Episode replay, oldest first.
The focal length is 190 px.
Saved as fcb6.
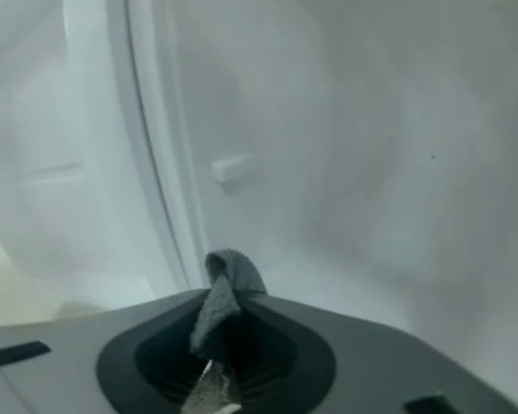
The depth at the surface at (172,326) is 6.6 centimeters.
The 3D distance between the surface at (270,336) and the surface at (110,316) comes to 6.6 centimeters.
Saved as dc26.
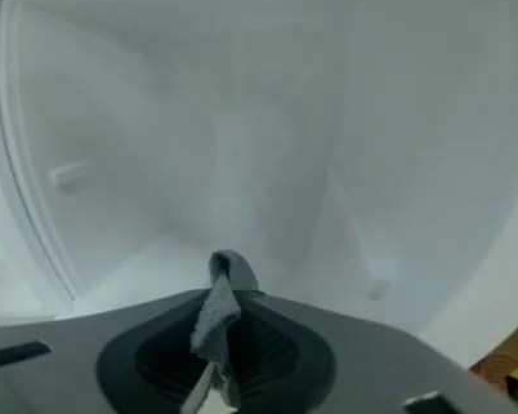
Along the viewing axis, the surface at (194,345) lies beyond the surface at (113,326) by 2.5 centimeters.
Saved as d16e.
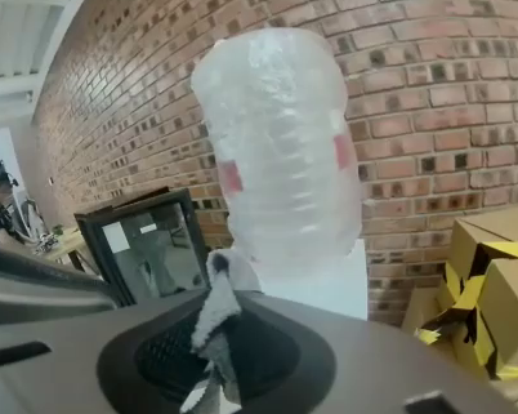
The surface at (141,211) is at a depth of 59.4 centimeters.
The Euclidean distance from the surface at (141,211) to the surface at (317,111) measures 61.0 centimeters.
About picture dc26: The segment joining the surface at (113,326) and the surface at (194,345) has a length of 3.9 centimeters.
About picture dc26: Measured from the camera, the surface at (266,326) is 7.3 centimeters away.
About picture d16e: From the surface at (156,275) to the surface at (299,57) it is 80.9 centimeters.
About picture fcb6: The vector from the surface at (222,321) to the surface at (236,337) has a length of 1.2 centimeters.
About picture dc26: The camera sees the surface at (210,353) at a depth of 8.3 centimeters.
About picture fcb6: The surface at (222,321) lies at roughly 8.6 centimeters from the camera.
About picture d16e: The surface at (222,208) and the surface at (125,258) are 42.9 centimeters apart.
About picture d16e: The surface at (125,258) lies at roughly 59.0 centimeters from the camera.
